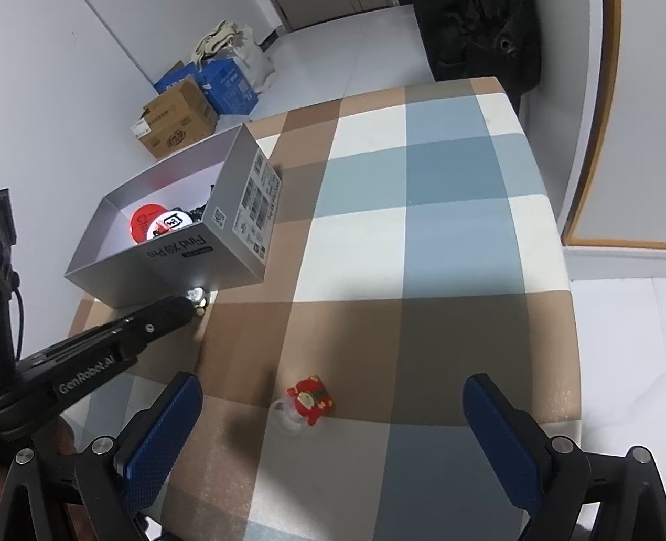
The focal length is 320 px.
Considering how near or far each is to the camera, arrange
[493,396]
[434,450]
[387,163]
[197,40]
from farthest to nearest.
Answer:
1. [197,40]
2. [387,163]
3. [434,450]
4. [493,396]

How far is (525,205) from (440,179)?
0.057 m

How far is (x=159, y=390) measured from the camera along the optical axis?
0.608 feet

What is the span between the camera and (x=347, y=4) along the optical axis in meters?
1.747

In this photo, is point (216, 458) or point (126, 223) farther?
point (126, 223)

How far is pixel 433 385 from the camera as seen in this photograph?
0.131 m

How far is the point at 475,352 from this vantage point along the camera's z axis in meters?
0.131

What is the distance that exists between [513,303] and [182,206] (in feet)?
0.890

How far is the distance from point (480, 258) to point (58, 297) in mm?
1146

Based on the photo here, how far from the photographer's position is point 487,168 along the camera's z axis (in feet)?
0.596

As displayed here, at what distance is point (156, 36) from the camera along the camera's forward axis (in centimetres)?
102.7

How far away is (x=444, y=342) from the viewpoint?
0.458 feet

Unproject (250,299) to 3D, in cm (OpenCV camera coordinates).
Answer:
(-5.1, 1.8, 19.7)

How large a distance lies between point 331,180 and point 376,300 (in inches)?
4.17

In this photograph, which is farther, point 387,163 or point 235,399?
point 387,163

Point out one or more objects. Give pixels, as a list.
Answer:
- clear ring (288, 421)

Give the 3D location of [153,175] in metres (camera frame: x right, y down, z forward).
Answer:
(-0.155, -0.084, 0.241)

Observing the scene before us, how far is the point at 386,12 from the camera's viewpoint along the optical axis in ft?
5.377
